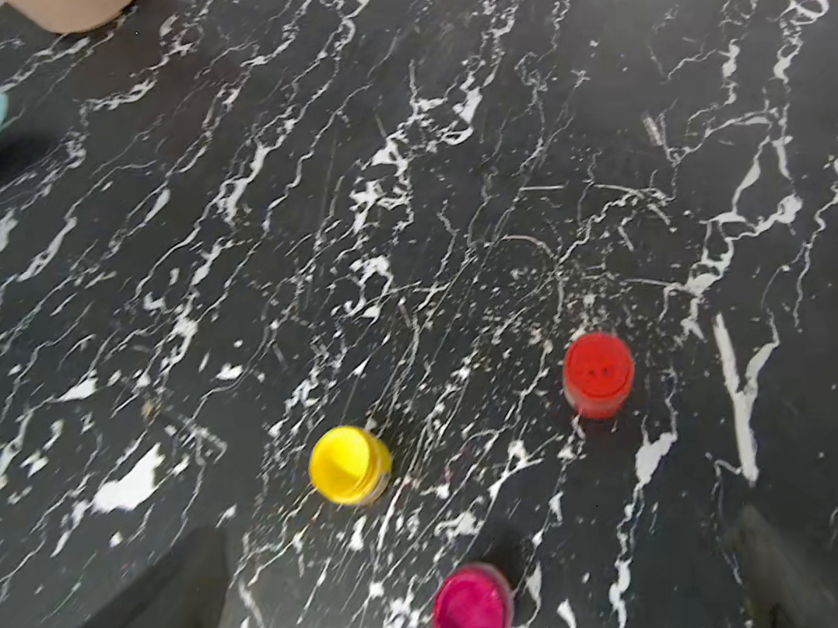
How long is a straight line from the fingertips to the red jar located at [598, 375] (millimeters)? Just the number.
164
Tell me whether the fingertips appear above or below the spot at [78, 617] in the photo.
above
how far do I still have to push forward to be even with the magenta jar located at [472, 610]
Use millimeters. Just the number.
71
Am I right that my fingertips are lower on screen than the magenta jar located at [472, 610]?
no
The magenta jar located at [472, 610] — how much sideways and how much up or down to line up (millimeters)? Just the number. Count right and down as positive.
[-7, +135]
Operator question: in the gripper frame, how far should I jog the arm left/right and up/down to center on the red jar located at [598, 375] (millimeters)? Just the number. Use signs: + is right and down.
[+52, +73]
